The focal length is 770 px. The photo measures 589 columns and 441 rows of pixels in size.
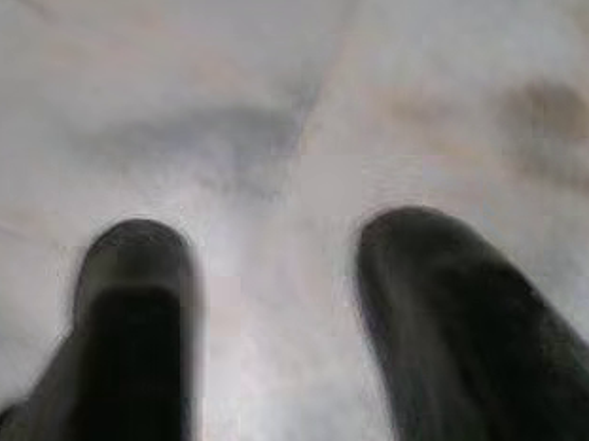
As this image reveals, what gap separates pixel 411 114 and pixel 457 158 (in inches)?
2.22

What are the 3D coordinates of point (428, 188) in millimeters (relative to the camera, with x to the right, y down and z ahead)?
(116, -28, 697)

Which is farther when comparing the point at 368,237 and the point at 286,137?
the point at 286,137

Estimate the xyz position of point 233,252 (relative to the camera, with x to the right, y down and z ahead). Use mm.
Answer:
(-53, 27, 648)

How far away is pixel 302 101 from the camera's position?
26.66 inches

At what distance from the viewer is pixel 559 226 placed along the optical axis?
72.8 cm

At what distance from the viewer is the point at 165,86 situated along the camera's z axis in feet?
2.130

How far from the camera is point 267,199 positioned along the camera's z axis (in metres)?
0.660

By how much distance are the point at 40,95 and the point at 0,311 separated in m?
0.186

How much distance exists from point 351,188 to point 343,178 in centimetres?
1.1

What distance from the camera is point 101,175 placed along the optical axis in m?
0.627

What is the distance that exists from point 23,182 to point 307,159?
0.805ft

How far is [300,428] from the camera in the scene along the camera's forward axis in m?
0.644

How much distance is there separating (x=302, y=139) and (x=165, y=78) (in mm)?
130

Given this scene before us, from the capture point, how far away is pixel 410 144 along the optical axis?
27.42 inches

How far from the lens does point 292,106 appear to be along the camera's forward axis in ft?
2.214

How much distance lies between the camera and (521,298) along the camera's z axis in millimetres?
76

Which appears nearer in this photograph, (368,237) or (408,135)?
(368,237)

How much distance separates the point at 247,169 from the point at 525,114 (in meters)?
0.264

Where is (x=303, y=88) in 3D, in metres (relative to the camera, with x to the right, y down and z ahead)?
(0.006, -0.117, 0.679)

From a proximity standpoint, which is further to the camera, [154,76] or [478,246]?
[154,76]
